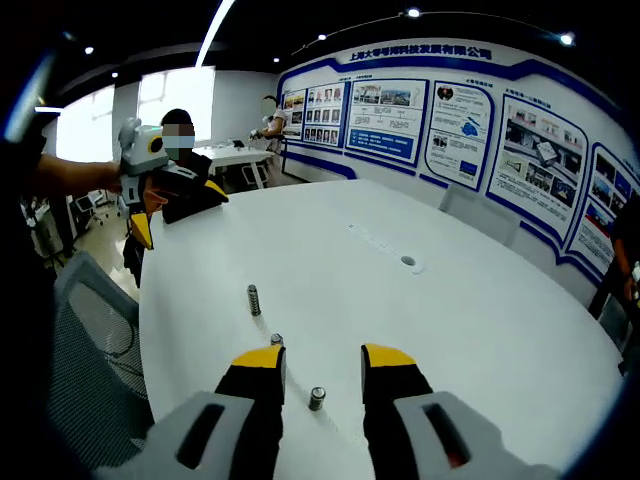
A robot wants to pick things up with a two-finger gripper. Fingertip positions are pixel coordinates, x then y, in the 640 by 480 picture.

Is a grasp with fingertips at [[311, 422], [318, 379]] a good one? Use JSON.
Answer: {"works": true}

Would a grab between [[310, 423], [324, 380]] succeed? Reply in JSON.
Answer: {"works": true}

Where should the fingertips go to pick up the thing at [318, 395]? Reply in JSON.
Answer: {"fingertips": [[300, 397], [332, 404]]}

